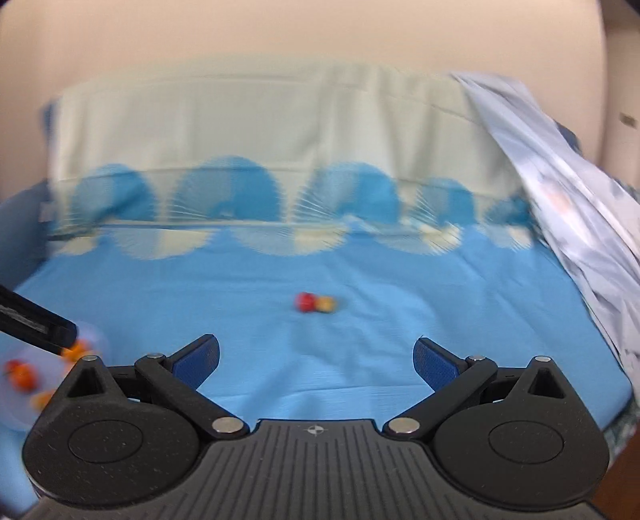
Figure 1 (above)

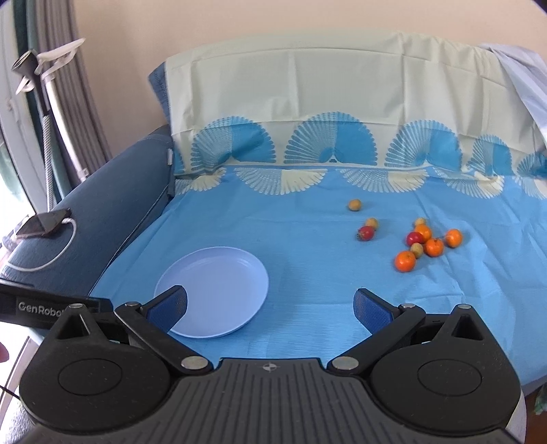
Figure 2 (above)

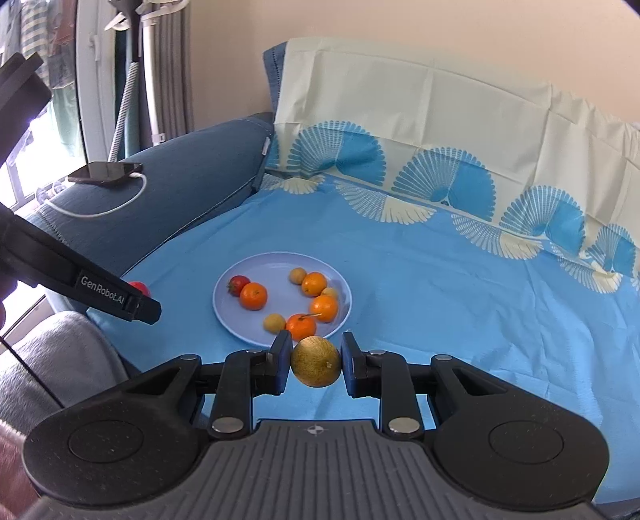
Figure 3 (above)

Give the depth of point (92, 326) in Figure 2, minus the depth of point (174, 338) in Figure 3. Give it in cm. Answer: -29.4
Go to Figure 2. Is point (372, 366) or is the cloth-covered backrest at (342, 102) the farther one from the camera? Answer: cloth-covered backrest at (342, 102)
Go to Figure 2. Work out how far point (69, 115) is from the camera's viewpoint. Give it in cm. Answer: 71.2
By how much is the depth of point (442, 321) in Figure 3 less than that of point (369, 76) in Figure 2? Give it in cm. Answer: 15.9
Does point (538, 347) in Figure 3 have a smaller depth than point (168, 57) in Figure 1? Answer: yep
